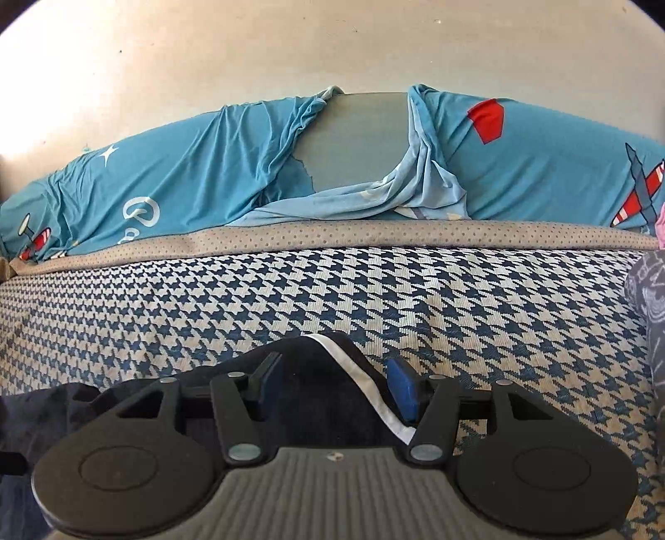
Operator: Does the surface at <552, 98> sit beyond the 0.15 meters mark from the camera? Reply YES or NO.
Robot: YES.
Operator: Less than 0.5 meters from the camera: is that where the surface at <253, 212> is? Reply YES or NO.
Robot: YES.
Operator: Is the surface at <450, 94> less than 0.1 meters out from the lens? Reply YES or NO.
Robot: NO.
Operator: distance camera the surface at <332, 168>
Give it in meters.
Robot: 0.341
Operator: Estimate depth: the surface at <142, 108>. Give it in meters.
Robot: 0.385
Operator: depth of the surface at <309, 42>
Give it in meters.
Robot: 0.333
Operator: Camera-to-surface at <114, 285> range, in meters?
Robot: 0.327
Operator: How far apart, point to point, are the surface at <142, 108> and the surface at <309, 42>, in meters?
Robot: 0.296
